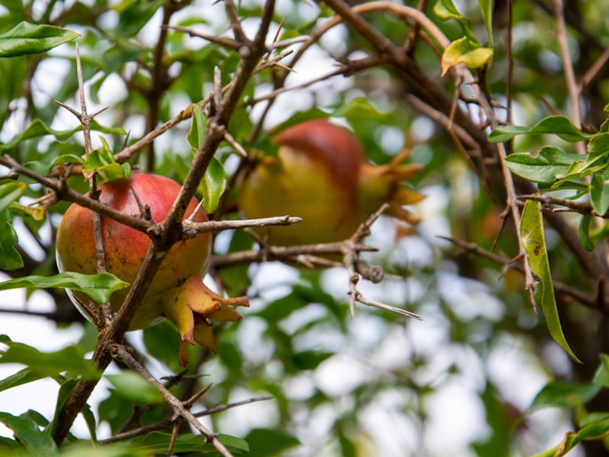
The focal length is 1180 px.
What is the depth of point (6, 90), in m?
0.714
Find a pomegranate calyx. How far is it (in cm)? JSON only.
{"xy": [198, 313], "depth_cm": 54.4}
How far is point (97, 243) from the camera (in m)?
0.520
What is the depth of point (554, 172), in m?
0.523
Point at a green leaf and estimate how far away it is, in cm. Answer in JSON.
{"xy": [541, 269], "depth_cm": 51.1}
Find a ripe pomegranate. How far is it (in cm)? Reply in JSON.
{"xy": [132, 249], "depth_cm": 52.6}
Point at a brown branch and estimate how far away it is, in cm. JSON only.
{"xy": [171, 421], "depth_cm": 49.7}
